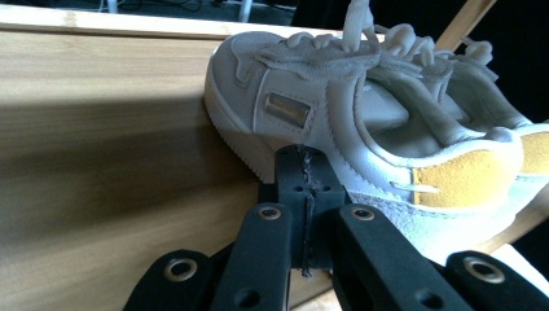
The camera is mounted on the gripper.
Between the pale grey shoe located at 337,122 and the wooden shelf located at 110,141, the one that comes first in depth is the pale grey shoe.
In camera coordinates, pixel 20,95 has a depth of one hundred thirty-two millimetres.
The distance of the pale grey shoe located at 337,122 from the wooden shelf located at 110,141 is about one hundred four millimetres.
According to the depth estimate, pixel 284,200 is eighty-two millimetres from the camera.
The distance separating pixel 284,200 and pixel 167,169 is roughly seventy-two millimetres.
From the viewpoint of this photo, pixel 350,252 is sixty-six millimetres away.
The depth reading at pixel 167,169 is one hundred thirty-one millimetres.
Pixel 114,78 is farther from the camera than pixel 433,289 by one hundred eight millimetres.
